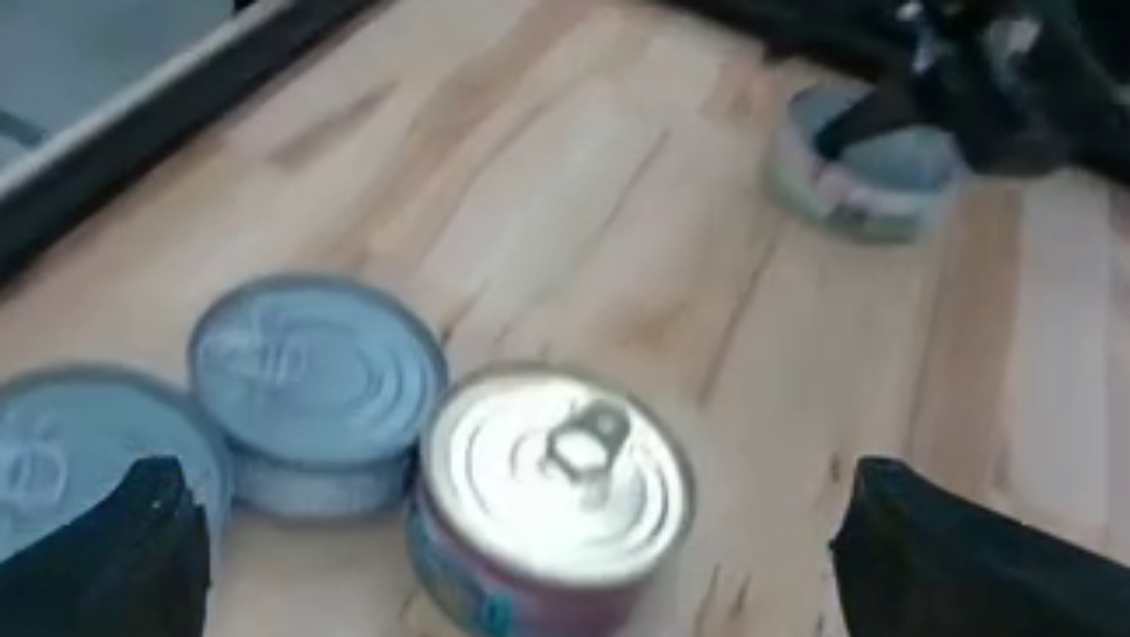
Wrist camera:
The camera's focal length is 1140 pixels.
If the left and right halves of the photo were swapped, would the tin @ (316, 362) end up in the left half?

no

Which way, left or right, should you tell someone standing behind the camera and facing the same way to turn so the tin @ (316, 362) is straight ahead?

left

